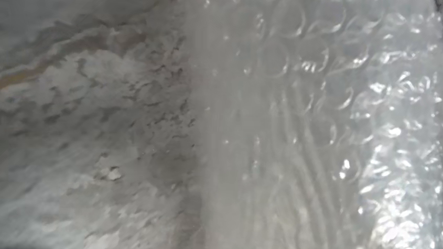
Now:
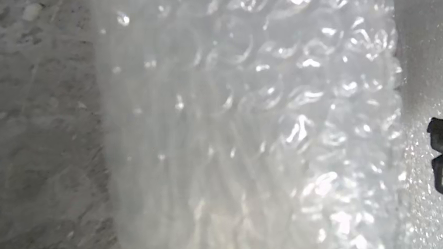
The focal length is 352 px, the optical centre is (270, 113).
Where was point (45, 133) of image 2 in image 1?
[193, 199]
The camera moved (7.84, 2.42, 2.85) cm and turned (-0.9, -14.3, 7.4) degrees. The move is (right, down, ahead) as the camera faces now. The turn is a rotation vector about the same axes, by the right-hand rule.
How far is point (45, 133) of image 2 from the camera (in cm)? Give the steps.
Same point in image 1: (193, 199)
Lens distortion: small, but non-square pixels can throw off triangulation
Depth by eye: about 10.9 cm
